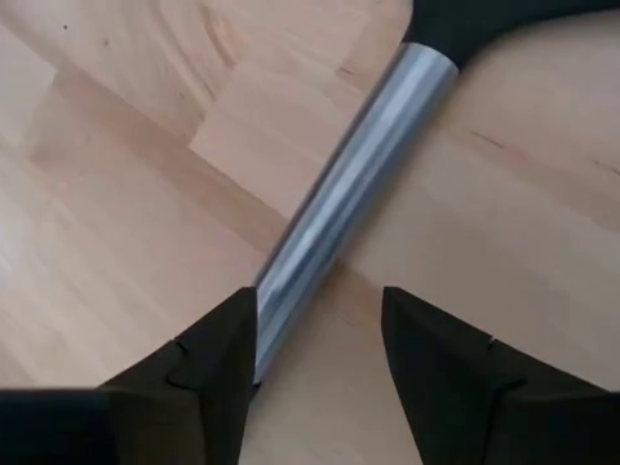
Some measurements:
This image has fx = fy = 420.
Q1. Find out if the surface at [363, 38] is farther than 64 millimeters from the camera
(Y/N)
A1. Y

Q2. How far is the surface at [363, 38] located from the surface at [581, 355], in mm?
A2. ~108 millimeters

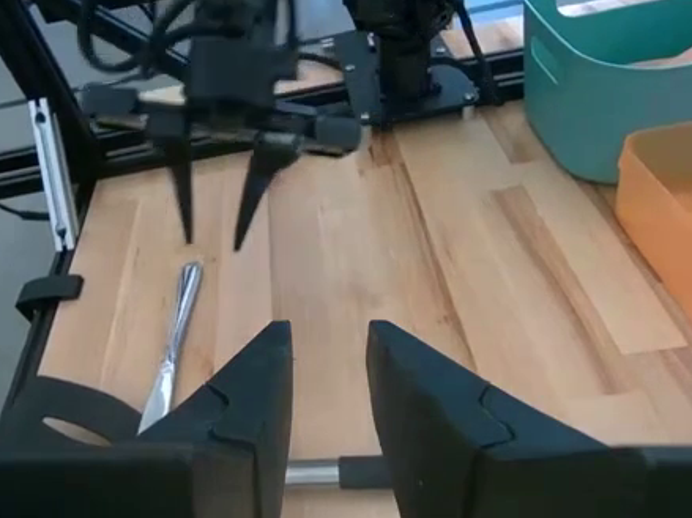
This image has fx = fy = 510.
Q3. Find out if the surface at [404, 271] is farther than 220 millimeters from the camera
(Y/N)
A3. Y

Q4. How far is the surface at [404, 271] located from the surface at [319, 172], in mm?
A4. ~157 millimeters

